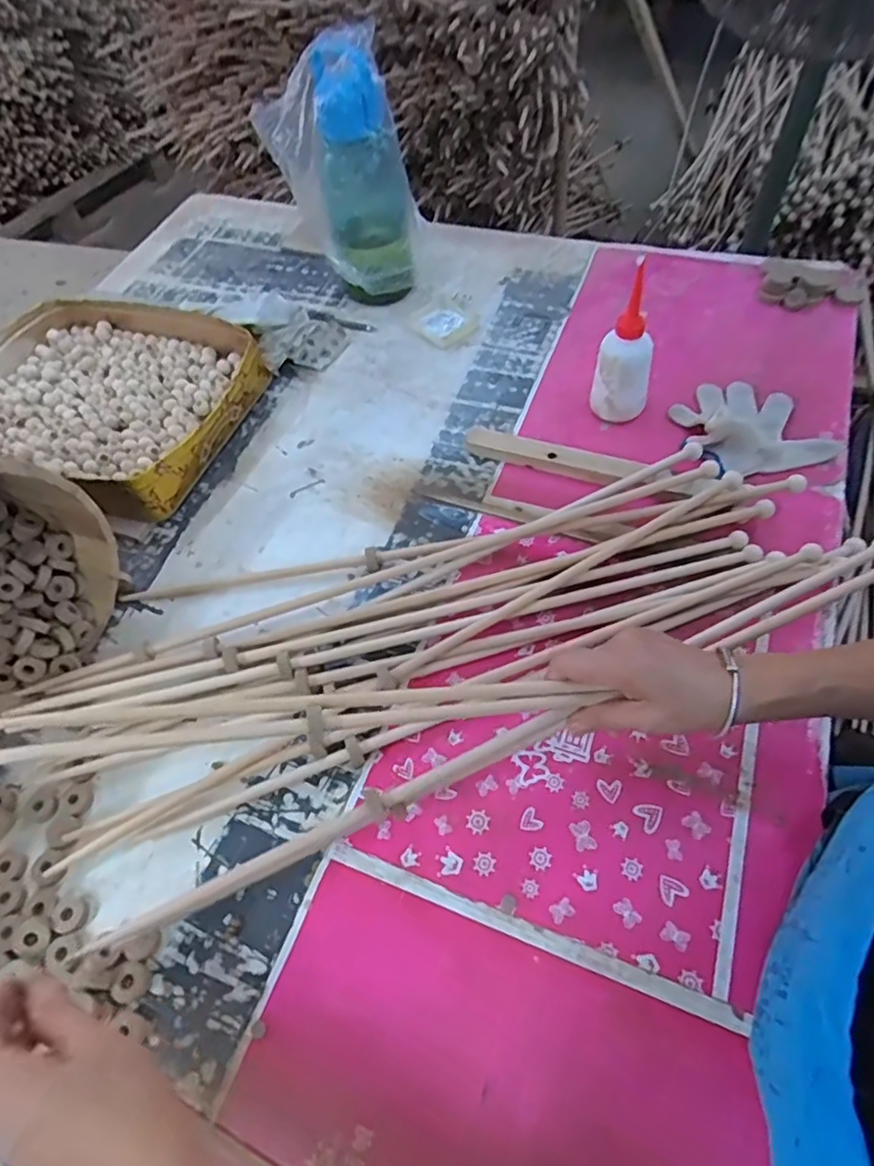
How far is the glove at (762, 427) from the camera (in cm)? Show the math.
Edges: (668, 412), (842, 448)
Physical size ≈ 20.0 cm
Size in the image = √((842 - 668)² + (448 - 412)²) = 178 px
Focal length ≈ 610 px
Distance from the camera = focal length · physical size / size in the image = 610 · 20.0 / 178 = 68.5 cm
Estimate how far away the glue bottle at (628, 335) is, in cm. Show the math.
Edges: (643, 256), (610, 422)
Physical size ≈ 18.8 cm
Size in the image = √((643 - 610)² + (422 - 256)²) = 169 px
Distance from the camera = focal length · physical size / size in the image = 610 · 18.8 / 169 = 67.9 cm
